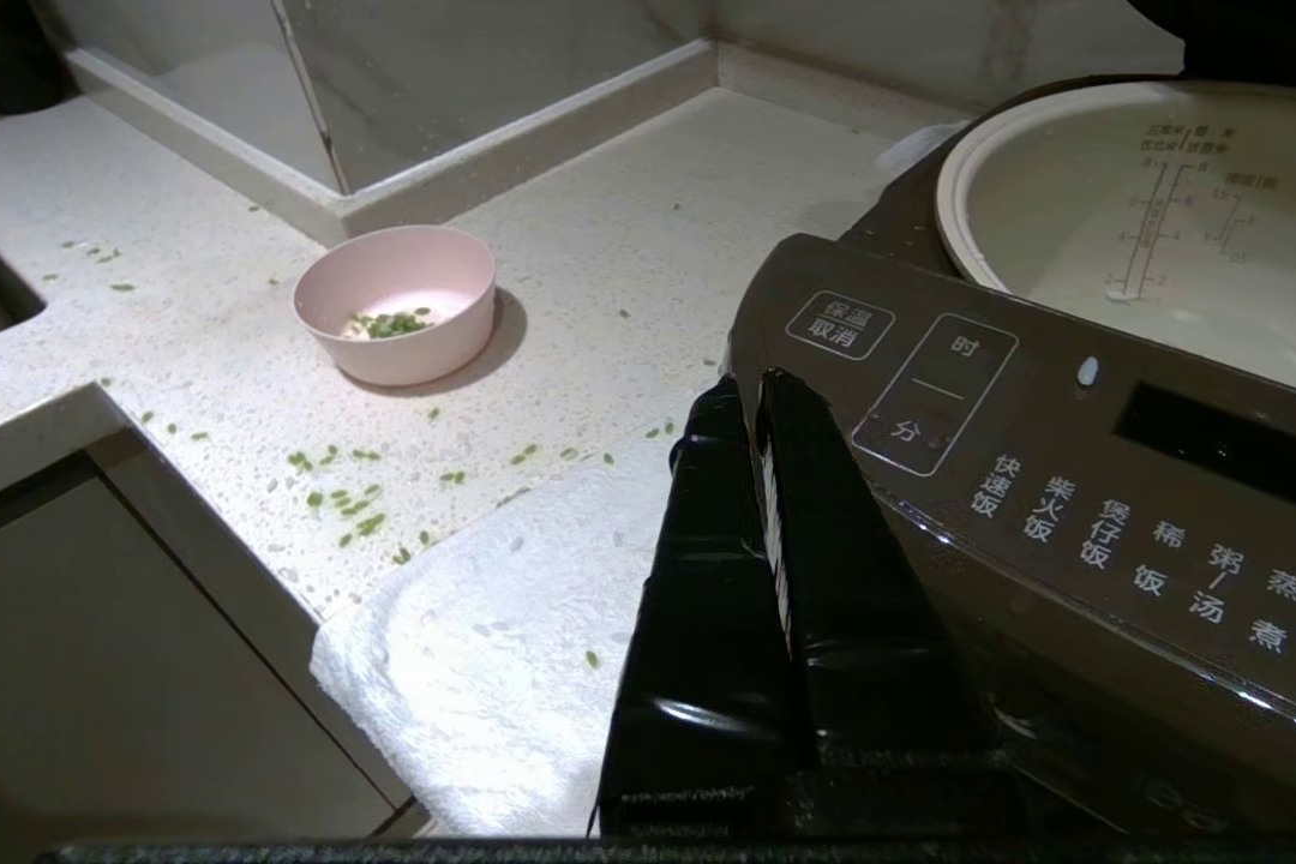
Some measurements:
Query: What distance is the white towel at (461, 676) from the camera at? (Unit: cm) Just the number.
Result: 32.4
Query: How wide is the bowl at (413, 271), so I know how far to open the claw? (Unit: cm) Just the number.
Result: 11.8
